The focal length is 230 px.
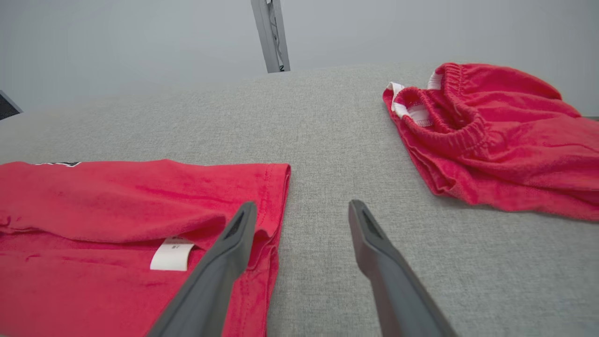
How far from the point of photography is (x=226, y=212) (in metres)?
0.167

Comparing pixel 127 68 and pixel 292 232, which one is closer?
pixel 292 232

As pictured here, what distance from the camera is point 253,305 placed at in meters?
0.125

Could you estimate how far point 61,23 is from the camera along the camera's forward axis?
59.1cm

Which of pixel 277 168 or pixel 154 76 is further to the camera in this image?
pixel 154 76

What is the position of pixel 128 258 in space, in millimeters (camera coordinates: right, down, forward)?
(-113, 61, 152)

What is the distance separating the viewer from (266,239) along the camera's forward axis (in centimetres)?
14.9

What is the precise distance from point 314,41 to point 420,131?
19.88 inches

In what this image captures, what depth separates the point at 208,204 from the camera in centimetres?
17.5

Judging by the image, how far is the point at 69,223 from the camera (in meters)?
0.172

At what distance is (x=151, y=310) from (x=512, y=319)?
19.7cm

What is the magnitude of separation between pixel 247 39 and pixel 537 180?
630 mm

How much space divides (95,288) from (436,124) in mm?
270

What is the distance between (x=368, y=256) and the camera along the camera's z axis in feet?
0.261

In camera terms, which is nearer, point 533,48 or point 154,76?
point 533,48

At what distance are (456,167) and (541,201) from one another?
5.9 centimetres

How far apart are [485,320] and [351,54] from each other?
0.610m

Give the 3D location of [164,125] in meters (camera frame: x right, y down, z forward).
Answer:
(-0.166, -0.054, 0.286)

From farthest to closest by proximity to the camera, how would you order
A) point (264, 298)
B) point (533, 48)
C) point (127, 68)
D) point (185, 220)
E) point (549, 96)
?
point (127, 68) > point (533, 48) > point (549, 96) > point (185, 220) > point (264, 298)

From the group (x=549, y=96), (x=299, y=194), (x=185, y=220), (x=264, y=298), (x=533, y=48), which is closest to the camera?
(x=264, y=298)

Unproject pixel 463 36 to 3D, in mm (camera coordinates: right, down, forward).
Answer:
(390, -309, 523)

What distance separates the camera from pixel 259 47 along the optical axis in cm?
60.6

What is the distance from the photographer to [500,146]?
15.1 centimetres
